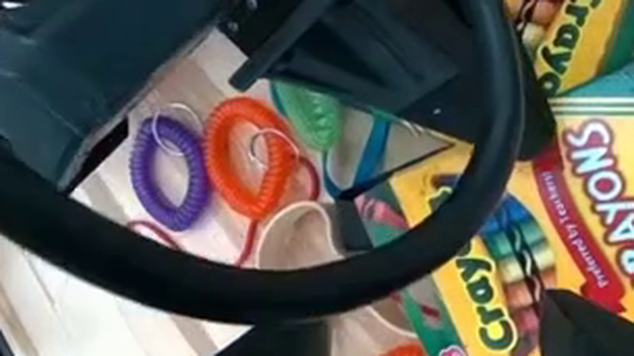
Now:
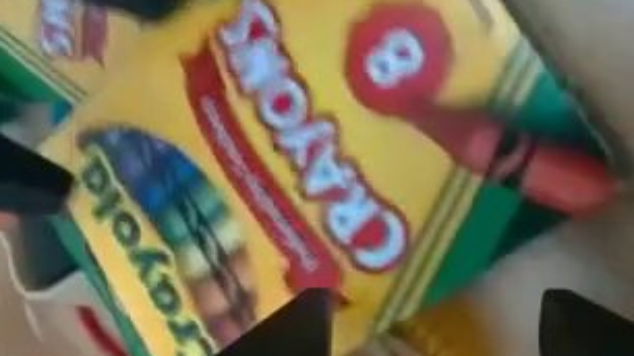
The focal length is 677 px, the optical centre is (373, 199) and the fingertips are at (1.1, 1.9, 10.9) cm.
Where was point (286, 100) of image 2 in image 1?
[607, 184]
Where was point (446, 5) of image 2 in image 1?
out of view
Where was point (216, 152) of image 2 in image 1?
[547, 205]
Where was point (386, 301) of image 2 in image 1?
out of view
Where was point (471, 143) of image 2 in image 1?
out of view
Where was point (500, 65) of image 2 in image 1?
out of view
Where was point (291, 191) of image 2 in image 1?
[598, 237]
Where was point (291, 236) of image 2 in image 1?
[591, 264]
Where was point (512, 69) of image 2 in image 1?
out of view
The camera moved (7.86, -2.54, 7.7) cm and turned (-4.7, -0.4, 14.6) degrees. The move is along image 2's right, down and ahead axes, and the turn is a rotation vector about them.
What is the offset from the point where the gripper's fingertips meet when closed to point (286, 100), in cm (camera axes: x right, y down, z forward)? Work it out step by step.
Match in image 1: (607, 184)
Lens distortion: small
Corrected for the turn = (607, 184) rotated by (4.7, 0.4, -14.6) degrees = (596, 69)
Parallax in x = 596 - 286 = 310 px
Pixels from centre = 596 - 373 = 223 px
Depth = (focal length * move right - pixels from centre * move ahead) / parallax = (677 * 7.86 - 223 * 7.7) / 310 = (5321.22 - 1717.1) / 310 = 3604.12 / 310 = 11.6 cm
Right of the camera = (x - centre x) * depth / focal length = (286 - 373) * 11.6 / 677 = -1.5 cm
Down from the camera = (y - centre y) * depth / focal length = (100 - 199) * 11.6 / 677 = -1.7 cm
Offset = (right, down, depth) - fingertips = (-1.5, -1.7, 11.6) - (1.1, 1.9, 10.9) = (-2.6, -3.6, 0.7) cm
Between the fingers? no
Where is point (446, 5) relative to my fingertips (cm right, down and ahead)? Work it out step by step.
Match in image 1: out of view, so can't triangulate
Estimated depth ≈ 10.1 cm
Right of the camera = (x - centre x) * depth / focal length = (446 - 373) * 10.1 / 677 = 1.1 cm
Down from the camera = (y - centre y) * depth / focal length = (5 - 199) * 10.1 / 677 = -2.9 cm
Offset = (right, down, depth) - fingertips = (1.1, -2.9, 10.1) - (1.1, 1.9, 10.9) = (0.0, -4.8, -0.8) cm
Between the fingers? no
